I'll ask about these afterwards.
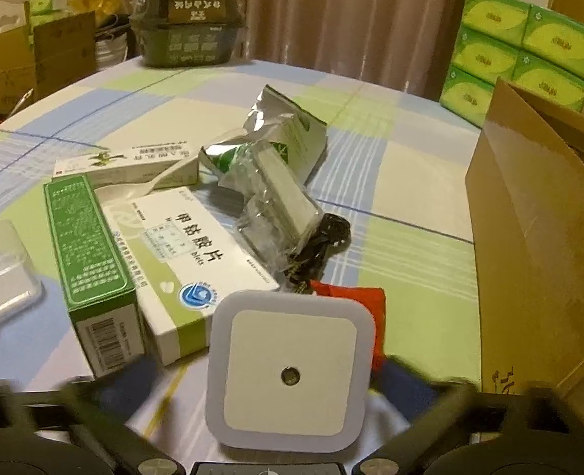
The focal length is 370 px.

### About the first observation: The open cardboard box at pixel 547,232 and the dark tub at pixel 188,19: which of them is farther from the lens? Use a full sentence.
Between the dark tub at pixel 188,19 and the open cardboard box at pixel 547,232, the one that lies farther from the camera is the dark tub.

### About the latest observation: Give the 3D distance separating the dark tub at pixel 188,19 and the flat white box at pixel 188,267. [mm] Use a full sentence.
The estimated distance from the flat white box at pixel 188,267 to the dark tub at pixel 188,19 is 536mm.

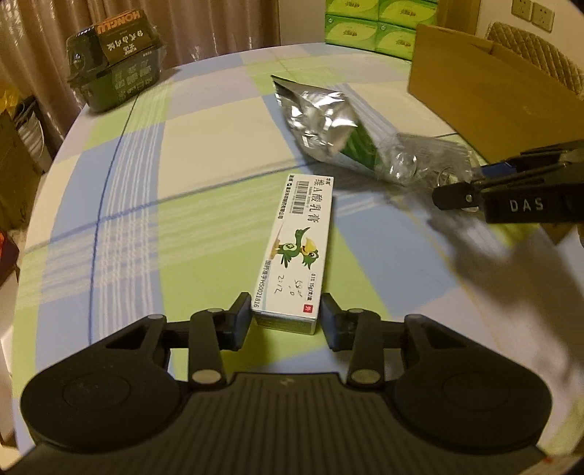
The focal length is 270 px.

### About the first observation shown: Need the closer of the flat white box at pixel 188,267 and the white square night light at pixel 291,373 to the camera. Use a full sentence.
Weighing the flat white box at pixel 188,267 against the white square night light at pixel 291,373 for camera distance, the nearer is the white square night light.

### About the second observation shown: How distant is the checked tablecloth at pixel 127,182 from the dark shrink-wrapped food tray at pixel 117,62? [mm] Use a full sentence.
Going straight from the dark shrink-wrapped food tray at pixel 117,62 to the checked tablecloth at pixel 127,182 covers 271mm.

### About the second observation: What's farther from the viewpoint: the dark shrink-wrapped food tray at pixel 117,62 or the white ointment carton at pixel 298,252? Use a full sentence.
Of the dark shrink-wrapped food tray at pixel 117,62 and the white ointment carton at pixel 298,252, the one farther from the camera is the dark shrink-wrapped food tray.

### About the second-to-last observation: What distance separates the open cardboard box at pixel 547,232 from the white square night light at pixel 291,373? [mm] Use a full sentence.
The Euclidean distance from the open cardboard box at pixel 547,232 to the white square night light at pixel 291,373 measures 146mm.

